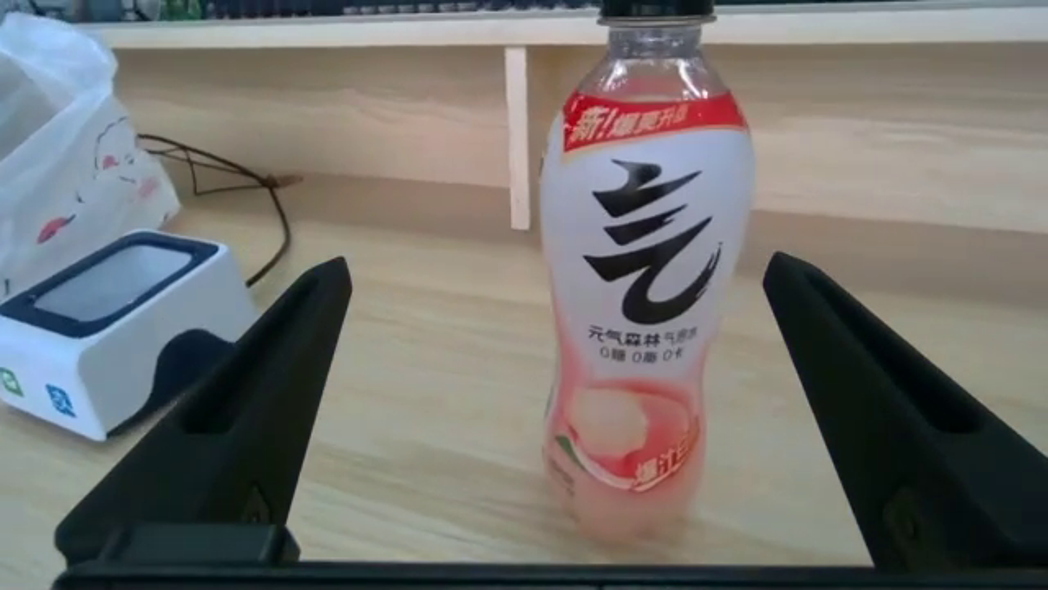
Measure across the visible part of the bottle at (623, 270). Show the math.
Physical span ≈ 5.4 cm
Edge pixels: (549, 270), (732, 270)
Span in pixels = 732 - 549 = 183 px
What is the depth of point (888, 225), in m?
0.47
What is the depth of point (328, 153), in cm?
67.8
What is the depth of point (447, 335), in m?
0.37
